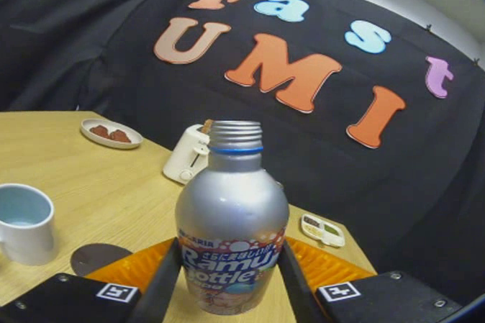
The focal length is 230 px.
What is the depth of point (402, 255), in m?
0.64
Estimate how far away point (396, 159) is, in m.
0.68
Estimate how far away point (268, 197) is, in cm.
11.4
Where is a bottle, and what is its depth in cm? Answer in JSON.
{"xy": [231, 215], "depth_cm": 10.6}
